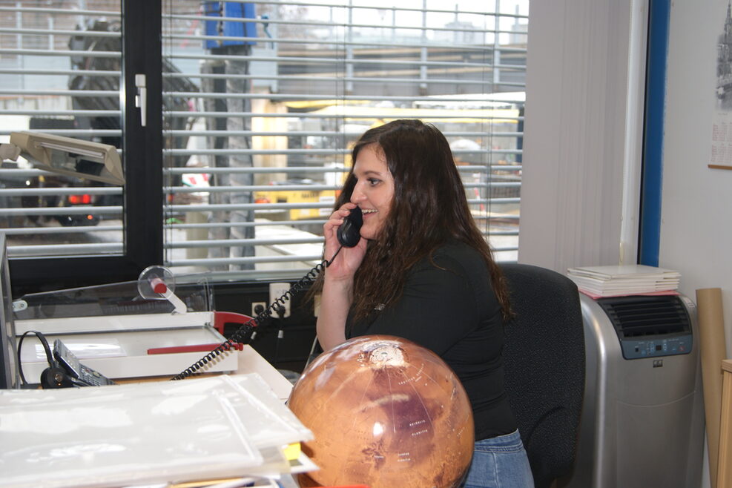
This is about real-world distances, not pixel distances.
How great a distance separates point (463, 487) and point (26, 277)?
6.42 feet

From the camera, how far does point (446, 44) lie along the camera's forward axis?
324cm

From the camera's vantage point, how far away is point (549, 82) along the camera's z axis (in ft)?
9.40

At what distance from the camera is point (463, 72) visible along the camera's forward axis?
3262 millimetres

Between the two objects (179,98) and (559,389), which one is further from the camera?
(179,98)

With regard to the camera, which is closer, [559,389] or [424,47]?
[559,389]

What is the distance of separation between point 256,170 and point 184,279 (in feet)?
3.65

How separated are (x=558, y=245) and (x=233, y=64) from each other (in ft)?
4.84

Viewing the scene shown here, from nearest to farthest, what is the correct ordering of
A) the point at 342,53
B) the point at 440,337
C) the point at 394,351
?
the point at 394,351 → the point at 440,337 → the point at 342,53

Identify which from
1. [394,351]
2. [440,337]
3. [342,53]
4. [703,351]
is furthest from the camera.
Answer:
[342,53]

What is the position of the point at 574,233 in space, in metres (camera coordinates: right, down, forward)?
(0.82, -0.04, 2.96)

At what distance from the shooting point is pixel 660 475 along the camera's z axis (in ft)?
8.39

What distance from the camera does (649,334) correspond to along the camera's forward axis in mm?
2494

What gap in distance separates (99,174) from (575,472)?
1780mm

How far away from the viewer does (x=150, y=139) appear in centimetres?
288

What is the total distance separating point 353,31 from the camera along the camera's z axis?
3.09m

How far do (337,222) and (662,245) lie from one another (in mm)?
1625

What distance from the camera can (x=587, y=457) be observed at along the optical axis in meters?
2.45

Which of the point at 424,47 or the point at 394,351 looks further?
the point at 424,47

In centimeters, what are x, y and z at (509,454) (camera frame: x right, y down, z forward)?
(31, 45, 160)

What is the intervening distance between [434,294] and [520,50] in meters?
2.02

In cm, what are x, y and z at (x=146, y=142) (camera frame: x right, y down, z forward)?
(-84, -39, 288)

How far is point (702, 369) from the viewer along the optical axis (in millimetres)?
2584
